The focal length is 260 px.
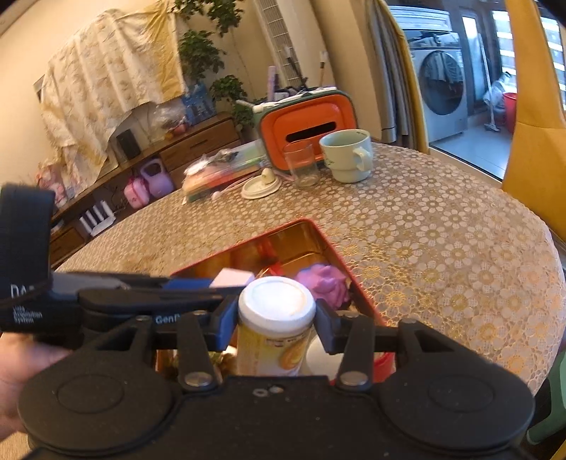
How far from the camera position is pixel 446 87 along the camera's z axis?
4.413ft

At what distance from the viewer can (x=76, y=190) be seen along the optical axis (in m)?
1.584

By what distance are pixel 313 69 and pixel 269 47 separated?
32.7cm

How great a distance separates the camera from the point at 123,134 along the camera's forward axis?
1553 millimetres

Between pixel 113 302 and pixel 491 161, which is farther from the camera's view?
pixel 491 161

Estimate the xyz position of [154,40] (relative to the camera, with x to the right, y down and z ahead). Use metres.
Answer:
(-0.831, -1.362, 1.241)

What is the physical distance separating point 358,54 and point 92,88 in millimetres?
1745

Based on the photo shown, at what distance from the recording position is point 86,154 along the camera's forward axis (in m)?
1.475

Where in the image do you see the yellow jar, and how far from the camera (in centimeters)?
(274, 329), 11.4 centimeters

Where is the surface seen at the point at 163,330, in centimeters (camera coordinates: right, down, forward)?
(-4.1, 3.2, 8.4)

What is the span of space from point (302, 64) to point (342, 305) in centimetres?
161.1

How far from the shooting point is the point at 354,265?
0.299m

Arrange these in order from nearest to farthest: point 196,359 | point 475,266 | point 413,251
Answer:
point 196,359 < point 475,266 < point 413,251

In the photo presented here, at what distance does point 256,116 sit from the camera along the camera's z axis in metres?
0.464

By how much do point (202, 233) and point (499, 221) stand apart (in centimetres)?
48.1

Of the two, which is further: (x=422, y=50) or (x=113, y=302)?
(x=422, y=50)

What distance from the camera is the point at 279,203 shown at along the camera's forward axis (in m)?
0.459

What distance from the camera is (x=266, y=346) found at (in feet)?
0.394
